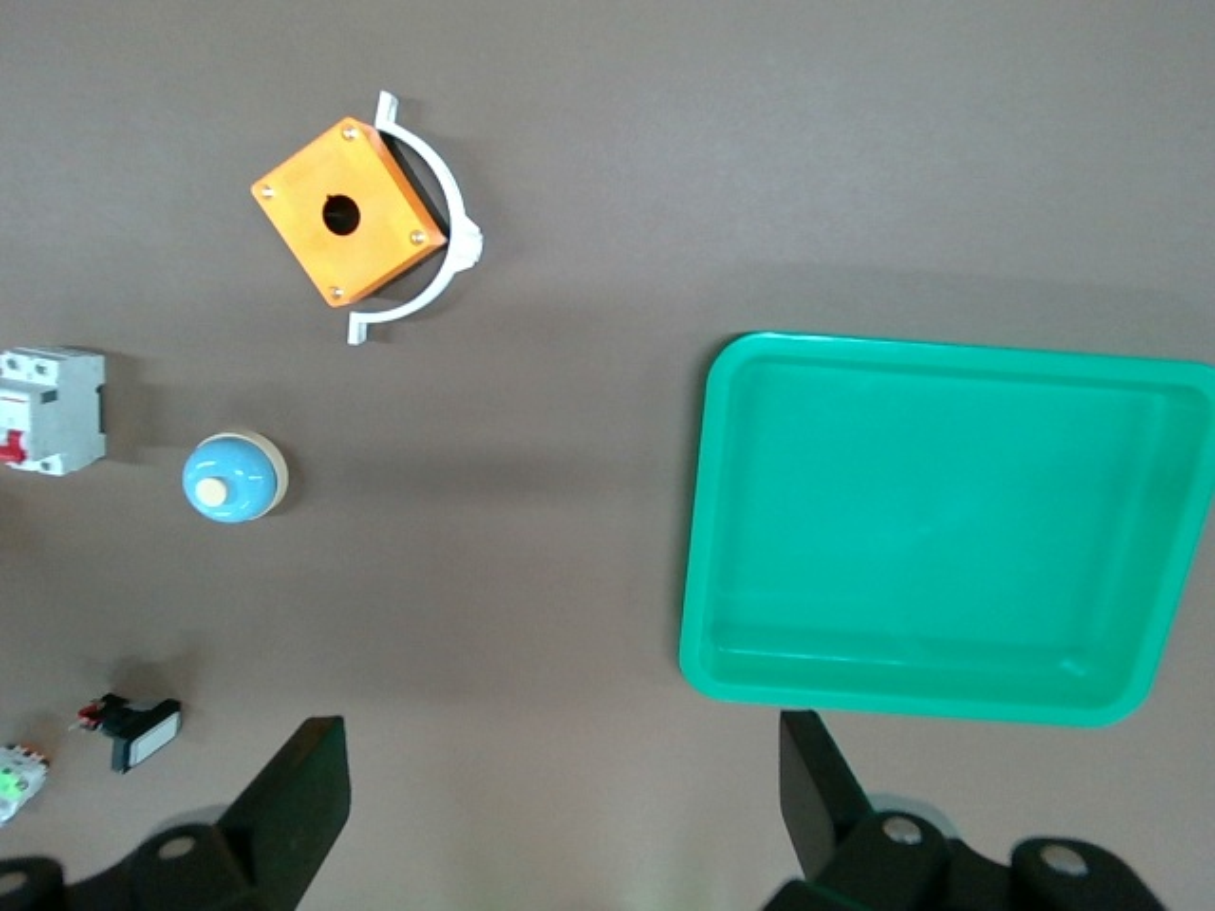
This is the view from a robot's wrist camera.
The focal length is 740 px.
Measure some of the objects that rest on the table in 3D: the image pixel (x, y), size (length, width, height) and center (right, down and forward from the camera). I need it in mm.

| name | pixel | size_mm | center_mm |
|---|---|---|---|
| white curved plastic bracket | [466, 240] | [148, 73, 21] | [-114, -138, 459] |
| blue round button | [232, 479] | [58, 53, 42] | [-250, 13, 499] |

